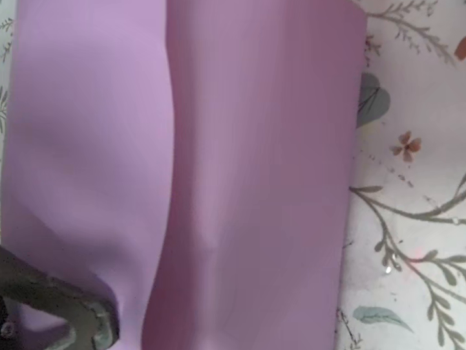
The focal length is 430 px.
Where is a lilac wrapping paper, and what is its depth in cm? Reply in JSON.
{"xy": [187, 52], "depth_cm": 11.8}
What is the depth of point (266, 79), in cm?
12.7
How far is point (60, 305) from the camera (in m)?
0.143
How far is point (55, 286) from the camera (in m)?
0.143
